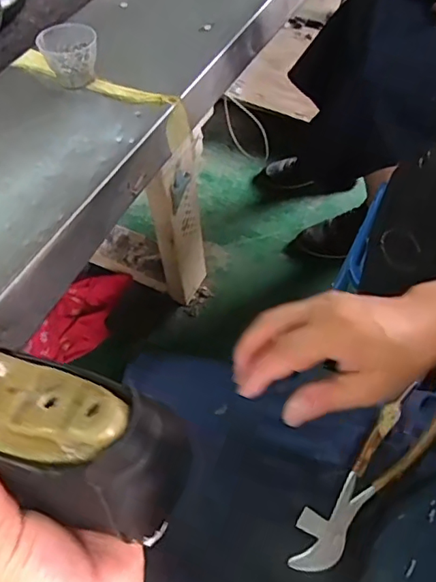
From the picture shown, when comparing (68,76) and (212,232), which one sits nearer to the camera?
(68,76)

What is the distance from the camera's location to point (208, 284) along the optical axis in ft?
4.243

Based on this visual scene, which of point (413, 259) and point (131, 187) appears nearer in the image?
point (131, 187)

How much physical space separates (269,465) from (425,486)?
139mm

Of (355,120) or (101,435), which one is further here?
(355,120)

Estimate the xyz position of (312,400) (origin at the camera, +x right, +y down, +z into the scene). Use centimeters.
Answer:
(6.2, 7.2, 34.6)

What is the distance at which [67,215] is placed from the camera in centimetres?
49.9

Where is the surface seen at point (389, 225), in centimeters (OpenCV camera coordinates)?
(23.1, -8.9, 69.5)

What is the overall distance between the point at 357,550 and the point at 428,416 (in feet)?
0.510

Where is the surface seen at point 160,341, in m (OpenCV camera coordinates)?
(-0.133, 0.115, 1.228)

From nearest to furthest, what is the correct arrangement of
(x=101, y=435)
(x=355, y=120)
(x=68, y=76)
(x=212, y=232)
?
(x=101, y=435) < (x=68, y=76) < (x=355, y=120) < (x=212, y=232)

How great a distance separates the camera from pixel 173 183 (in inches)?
35.43

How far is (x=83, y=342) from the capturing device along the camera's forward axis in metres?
1.193

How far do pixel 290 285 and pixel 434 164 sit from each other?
1.953ft

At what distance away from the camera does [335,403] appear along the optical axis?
1.137 ft

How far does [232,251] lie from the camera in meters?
1.337

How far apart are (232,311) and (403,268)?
0.612 metres

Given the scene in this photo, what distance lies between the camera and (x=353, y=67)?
0.952m

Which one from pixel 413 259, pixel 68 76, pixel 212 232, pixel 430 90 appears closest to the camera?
pixel 68 76

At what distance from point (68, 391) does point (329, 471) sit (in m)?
0.304

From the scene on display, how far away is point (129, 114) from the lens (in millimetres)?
570

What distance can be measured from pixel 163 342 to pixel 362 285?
2.077 feet

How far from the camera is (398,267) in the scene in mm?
677
